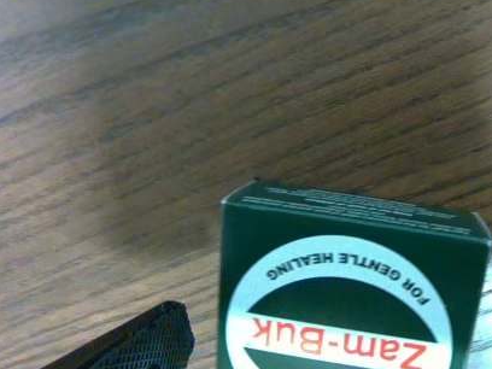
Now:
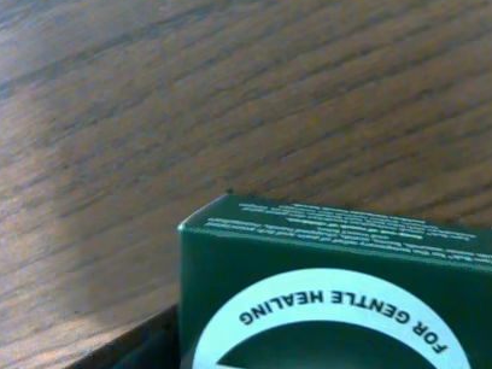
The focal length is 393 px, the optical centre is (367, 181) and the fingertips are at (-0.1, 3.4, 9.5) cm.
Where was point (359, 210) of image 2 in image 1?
[363, 195]
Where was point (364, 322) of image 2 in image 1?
[364, 278]
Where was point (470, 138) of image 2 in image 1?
[454, 137]
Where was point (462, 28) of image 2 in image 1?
[447, 49]
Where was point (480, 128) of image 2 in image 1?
[462, 129]
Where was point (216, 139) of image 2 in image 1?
[247, 135]
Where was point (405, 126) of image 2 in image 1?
[401, 127]
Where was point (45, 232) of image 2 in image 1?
[105, 211]
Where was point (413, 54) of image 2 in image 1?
[407, 70]
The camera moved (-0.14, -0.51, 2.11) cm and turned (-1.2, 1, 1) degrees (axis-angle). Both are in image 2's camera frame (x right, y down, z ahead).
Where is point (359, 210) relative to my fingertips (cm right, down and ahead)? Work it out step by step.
Match in image 1: (363, 195)
Lens distortion: small
With the camera's turn undone = (363, 195) rotated by (1.2, -1, -1) degrees = (356, 187)
Parallax in y = 187 − 210 = -23 px
Pixels from centre = 187 − 181 = 6 px
Depth = (focal length × move down − pixels from centre × move ahead) ÷ parallax = (393 × (-0.51) − 6 × 2.11) ÷ (-23) = (-200.43 − 12.66) ÷ (-23) = -213.09 ÷ (-23) = 9.3 cm
Right of the camera = (x − centre x) × depth ÷ focal length = (359 − 367) × 9.3 ÷ 393 = -0.2 cm
Down from the camera = (y − centre y) × depth ÷ focal length = (210 − 181) × 9.3 ÷ 393 = 0.7 cm
From the fingertips = (right, down, depth) − fingertips = (-0.2, 0.7, 9.3) − (-0.1, 3.4, 9.5) = (-0.1, -2.7, -0.2) cm
Between the fingers? no
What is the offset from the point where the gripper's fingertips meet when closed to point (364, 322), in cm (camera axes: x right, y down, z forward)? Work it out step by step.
Match in image 1: (364, 278)
Lens distortion: small
With the camera's turn undone = (364, 278) rotated by (1.2, -1, -1) degrees = (359, 269)
Parallax in y = 269 − 322 = -53 px
Pixels from centre = 269 − 181 = 88 px
Depth = (focal length × move down − pixels from centre × move ahead) ÷ parallax = (393 × (-0.51) − 88 × 2.11) ÷ (-53) = (-200.43 − 185.68) ÷ (-53) = -386.11 ÷ (-53) = 7.3 cm
Right of the camera = (x − centre x) × depth ÷ focal length = (364 − 367) × 7.3 ÷ 393 = -0.1 cm
Down from the camera = (y − centre y) × depth ÷ focal length = (322 − 181) × 7.3 ÷ 393 = 2.6 cm
From the fingertips = (right, down, depth) − fingertips = (-0.1, 2.6, 7.3) − (-0.1, 3.4, 9.5) = (0.0, -0.8, -2.2) cm
Between the fingers? maybe
